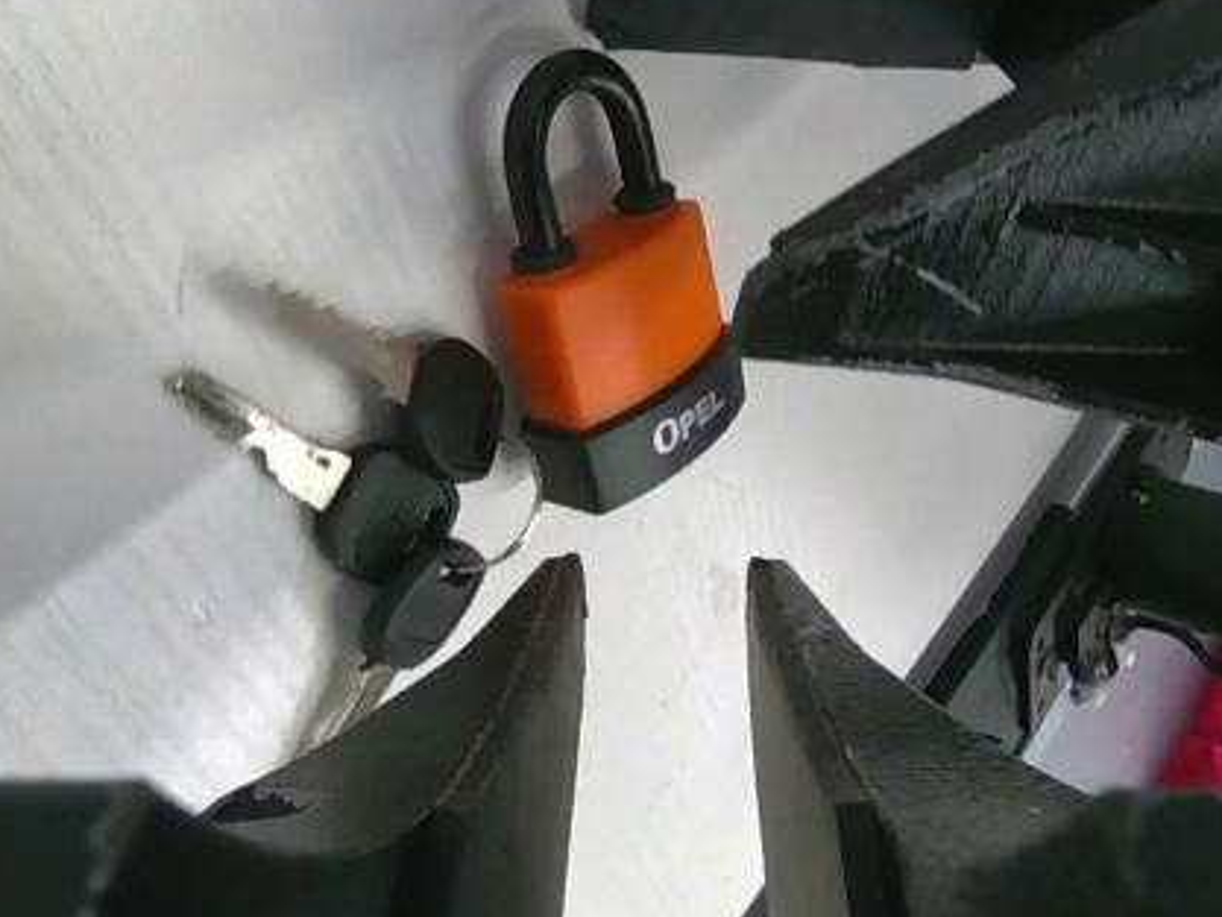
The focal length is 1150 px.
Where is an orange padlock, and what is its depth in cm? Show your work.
Position in the image: (628, 370)
Endpoints: (544, 63), (654, 486)
Apparent size = √((654 - 544)² + (486 - 63)²) = 437 px
Physical size ≈ 7.1 cm
Depth = focal length · physical size / apparent size = 1150 · 7.1 / 437 = 18.7 cm
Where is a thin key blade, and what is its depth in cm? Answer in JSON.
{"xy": [303, 467], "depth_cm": 16.7}
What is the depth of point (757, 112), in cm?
23.5
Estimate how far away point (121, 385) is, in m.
0.143
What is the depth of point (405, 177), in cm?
17.0
